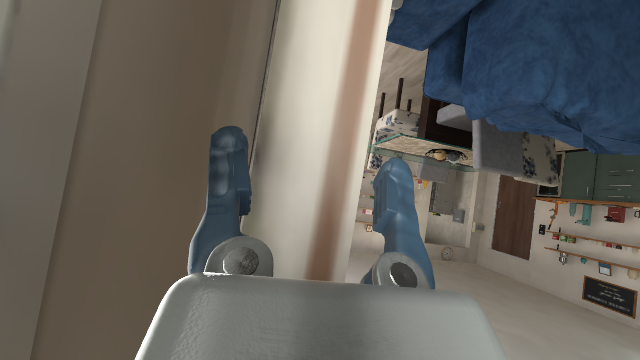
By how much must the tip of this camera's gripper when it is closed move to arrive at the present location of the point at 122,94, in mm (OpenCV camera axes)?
(-114, -39, 10)

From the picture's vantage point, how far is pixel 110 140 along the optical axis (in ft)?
0.423

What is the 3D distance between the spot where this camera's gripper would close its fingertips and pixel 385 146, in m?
2.188

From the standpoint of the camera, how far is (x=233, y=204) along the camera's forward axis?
0.259ft

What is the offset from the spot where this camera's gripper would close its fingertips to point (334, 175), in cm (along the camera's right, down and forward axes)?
(0.9, 0.9, -1.2)

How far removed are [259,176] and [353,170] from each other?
0.162 feet

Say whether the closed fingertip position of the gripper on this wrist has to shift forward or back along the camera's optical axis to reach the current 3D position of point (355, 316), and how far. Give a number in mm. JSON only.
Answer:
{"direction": "back", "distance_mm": 78}

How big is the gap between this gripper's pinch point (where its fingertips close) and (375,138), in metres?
2.721

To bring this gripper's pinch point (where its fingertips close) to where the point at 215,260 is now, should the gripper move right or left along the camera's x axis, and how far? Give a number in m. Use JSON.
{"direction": "left", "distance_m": 0.026}

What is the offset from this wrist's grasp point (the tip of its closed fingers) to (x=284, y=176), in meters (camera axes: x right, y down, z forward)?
(-0.016, 0.010, -0.010)

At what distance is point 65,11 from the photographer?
0.083m

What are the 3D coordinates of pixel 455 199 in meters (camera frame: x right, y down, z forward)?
(3.870, 0.557, 6.403)

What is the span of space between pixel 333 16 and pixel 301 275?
0.131m

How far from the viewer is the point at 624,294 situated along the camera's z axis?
319.0cm

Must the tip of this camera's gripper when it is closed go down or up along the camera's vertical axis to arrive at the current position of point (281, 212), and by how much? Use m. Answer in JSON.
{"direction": "down", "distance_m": 0.028}

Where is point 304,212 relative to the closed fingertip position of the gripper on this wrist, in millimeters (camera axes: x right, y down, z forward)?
(-5, 27, -13)

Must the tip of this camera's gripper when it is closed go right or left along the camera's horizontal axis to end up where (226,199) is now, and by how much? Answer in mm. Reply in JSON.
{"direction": "left", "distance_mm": 31}

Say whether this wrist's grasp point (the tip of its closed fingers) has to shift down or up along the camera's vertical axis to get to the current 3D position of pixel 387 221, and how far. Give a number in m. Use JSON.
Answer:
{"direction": "down", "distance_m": 0.030}

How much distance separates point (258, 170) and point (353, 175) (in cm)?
5.1

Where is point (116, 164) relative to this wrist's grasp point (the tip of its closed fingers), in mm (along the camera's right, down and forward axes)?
(-122, 2, 14)
